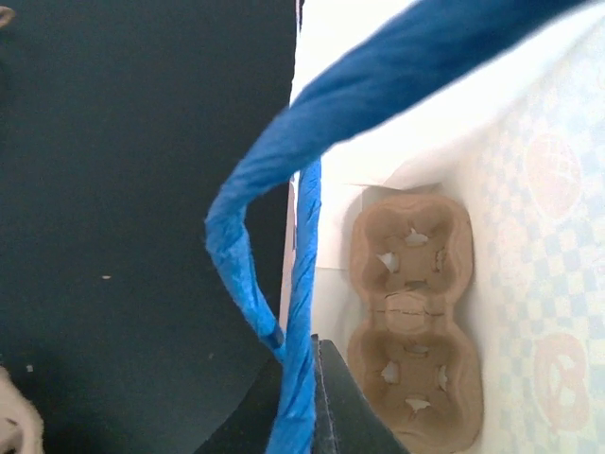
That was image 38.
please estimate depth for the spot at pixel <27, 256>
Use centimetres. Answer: 34.1 cm
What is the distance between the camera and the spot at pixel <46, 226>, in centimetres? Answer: 35.1 cm
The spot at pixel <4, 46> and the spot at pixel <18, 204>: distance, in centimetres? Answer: 18.9 cm
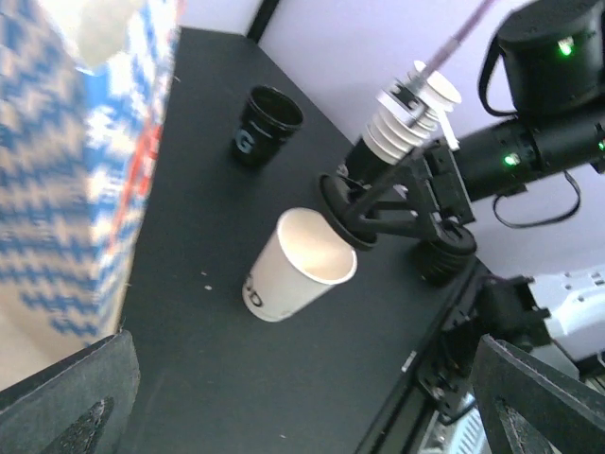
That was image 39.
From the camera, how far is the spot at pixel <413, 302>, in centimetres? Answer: 57.3 cm
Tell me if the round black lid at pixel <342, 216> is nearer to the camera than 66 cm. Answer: yes
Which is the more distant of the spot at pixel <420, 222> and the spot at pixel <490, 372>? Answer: the spot at pixel <420, 222>
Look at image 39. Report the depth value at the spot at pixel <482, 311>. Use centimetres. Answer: 46.5 cm
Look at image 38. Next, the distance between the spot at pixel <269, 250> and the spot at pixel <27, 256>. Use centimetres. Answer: 22.5 cm
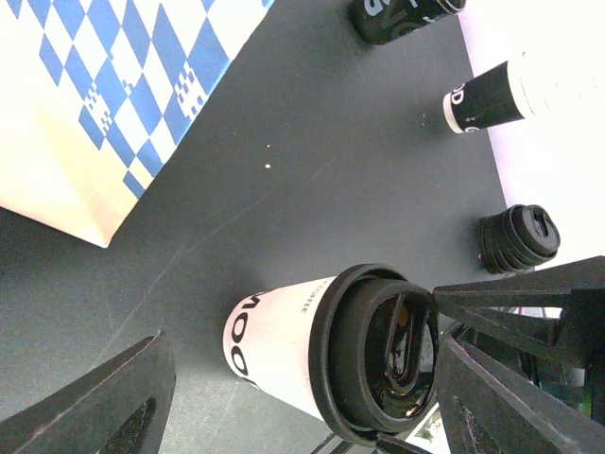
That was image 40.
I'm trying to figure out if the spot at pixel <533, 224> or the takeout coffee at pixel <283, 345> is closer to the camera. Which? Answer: the takeout coffee at pixel <283, 345>
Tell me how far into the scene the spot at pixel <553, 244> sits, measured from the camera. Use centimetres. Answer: 50.1 cm
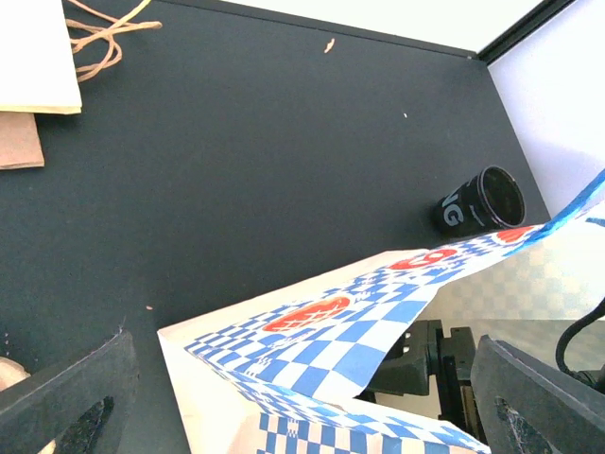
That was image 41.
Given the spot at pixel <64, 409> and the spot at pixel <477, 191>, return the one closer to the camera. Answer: the spot at pixel <64, 409>
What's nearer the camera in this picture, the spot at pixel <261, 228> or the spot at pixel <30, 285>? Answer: the spot at pixel <30, 285>
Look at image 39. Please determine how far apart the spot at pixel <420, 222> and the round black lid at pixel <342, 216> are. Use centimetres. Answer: 6.9 cm
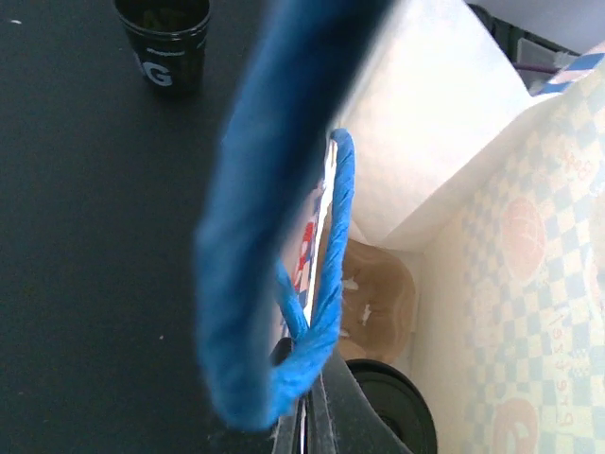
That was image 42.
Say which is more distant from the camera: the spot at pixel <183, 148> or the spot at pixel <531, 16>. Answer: the spot at pixel <531, 16>
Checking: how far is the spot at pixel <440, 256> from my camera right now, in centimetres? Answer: 34.3 cm
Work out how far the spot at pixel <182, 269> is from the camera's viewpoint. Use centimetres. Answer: 34.9 cm
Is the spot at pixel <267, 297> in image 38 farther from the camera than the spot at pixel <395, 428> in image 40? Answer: yes
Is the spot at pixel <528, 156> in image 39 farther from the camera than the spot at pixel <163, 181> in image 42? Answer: no
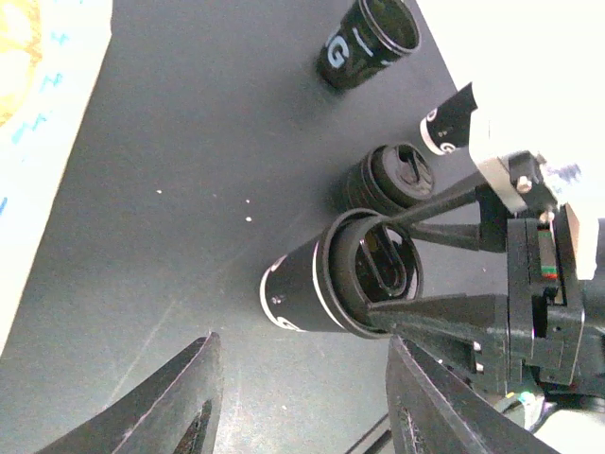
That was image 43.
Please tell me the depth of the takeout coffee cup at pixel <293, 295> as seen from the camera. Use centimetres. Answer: 26.4 cm
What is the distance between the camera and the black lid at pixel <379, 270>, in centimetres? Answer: 24.5 cm
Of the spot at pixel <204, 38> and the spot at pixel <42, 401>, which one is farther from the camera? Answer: the spot at pixel <204, 38>
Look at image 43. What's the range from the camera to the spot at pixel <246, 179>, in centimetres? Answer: 34.7 cm
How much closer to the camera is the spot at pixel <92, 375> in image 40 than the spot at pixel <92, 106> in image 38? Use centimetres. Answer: 32.3 cm
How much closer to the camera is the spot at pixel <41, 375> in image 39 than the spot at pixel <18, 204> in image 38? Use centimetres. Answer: 28.5 cm
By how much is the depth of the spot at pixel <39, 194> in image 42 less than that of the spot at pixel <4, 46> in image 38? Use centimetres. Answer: 5.5 cm
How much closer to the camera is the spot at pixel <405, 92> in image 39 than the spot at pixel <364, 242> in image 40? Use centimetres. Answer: 7.2 cm
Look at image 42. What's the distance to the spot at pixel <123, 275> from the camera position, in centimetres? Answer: 33.5 cm
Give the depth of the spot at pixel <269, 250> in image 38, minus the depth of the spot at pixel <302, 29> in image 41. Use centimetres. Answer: -17.7 cm
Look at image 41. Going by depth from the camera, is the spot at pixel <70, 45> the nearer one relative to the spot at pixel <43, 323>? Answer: no
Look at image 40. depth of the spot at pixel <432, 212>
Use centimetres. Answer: 46.5 cm
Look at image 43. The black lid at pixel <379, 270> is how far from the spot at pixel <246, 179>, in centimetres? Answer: 16.3 cm
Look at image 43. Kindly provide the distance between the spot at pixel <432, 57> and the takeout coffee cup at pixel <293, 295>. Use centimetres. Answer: 55.9 cm
